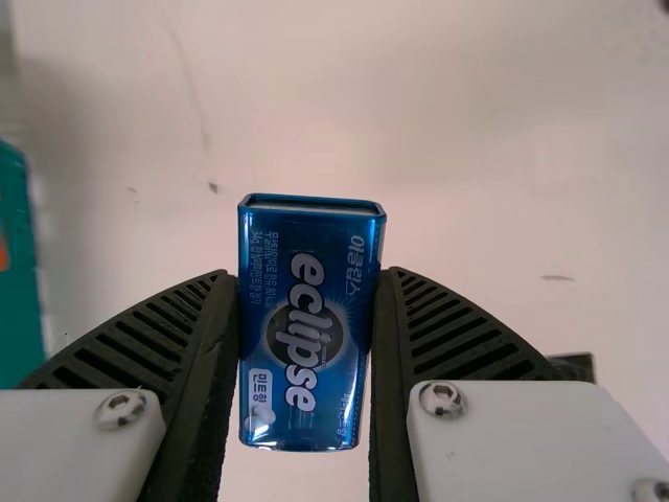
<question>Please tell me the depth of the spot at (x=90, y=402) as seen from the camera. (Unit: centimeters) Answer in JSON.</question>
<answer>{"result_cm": 6.7}</answer>
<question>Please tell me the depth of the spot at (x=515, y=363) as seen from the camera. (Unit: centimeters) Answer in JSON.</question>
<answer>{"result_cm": 8.1}</answer>
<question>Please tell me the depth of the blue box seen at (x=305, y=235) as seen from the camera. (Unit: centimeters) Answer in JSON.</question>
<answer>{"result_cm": 10.9}</answer>
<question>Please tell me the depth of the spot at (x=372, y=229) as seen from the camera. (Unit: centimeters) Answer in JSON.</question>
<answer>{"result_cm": 11.0}</answer>
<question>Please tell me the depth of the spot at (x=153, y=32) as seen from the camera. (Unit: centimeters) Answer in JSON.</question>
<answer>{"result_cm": 28.6}</answer>
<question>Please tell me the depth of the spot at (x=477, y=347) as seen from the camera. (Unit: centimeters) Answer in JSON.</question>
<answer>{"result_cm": 8.7}</answer>
